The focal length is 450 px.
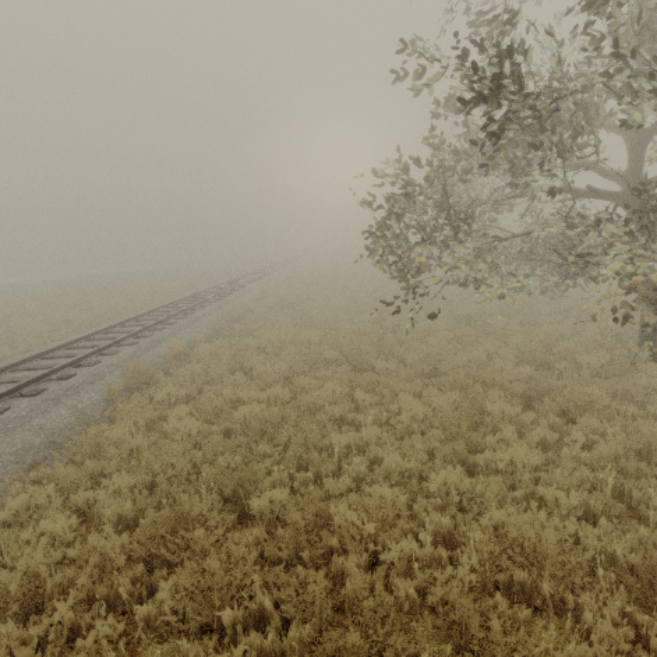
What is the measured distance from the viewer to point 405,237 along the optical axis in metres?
9.25

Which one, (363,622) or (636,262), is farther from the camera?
(636,262)

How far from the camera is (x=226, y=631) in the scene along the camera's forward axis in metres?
4.53

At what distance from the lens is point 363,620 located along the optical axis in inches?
164

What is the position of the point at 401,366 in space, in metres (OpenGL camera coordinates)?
(1.87, -0.91, -11.17)

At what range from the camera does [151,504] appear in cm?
650

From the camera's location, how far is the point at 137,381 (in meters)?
11.6

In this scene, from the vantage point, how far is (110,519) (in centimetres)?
631

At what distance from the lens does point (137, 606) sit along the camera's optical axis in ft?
15.9

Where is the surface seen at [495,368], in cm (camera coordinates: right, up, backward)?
(403, -94, -1040)

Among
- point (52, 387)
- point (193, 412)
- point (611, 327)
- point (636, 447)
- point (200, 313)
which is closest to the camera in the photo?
point (636, 447)

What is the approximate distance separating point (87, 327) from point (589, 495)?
20175 mm

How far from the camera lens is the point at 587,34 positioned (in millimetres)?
4991

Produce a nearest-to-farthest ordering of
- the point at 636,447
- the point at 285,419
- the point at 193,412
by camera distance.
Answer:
the point at 636,447 → the point at 285,419 → the point at 193,412

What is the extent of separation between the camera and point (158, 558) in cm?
569

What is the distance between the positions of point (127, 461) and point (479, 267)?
7390 mm

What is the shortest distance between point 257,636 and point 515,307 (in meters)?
16.3

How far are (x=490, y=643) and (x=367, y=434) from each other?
3.82m

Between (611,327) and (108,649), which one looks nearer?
(108,649)

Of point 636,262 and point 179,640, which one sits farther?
point 636,262

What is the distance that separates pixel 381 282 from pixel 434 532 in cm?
2409

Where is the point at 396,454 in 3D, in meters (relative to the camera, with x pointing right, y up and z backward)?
(1.09, -1.92, -7.01)
